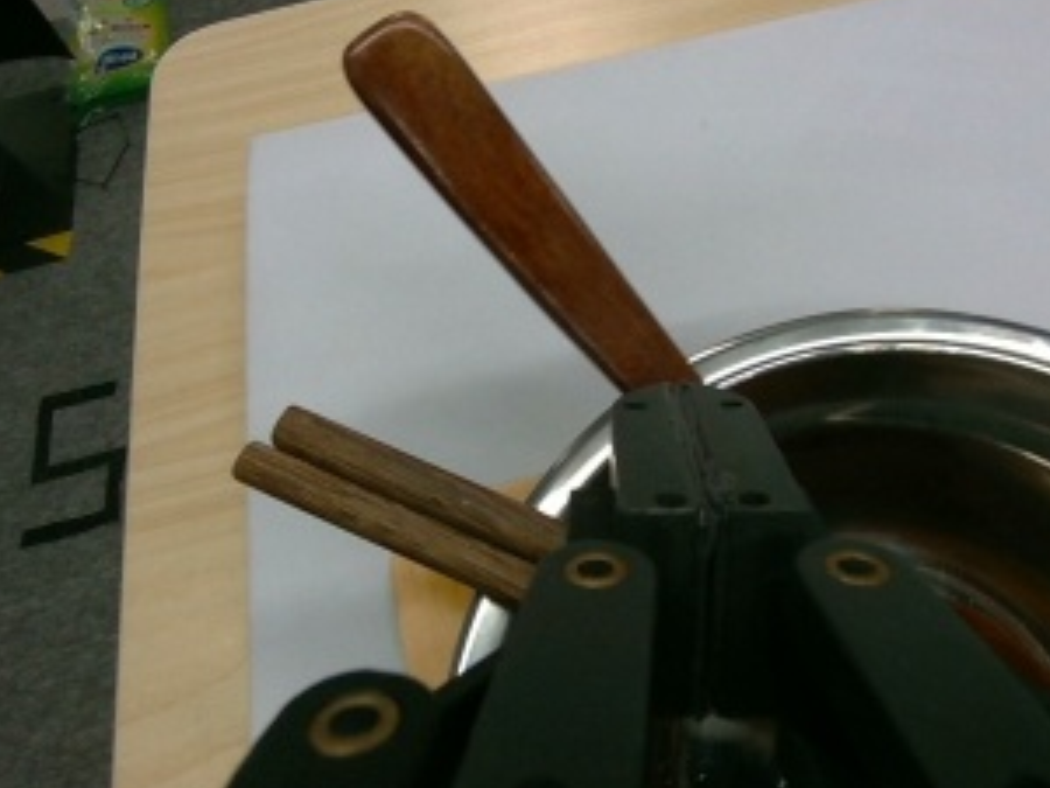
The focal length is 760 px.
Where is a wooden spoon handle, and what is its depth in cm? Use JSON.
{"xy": [421, 92], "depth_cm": 11.3}
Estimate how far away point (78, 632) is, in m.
0.834
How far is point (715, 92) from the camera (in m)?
0.219
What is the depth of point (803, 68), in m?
0.219
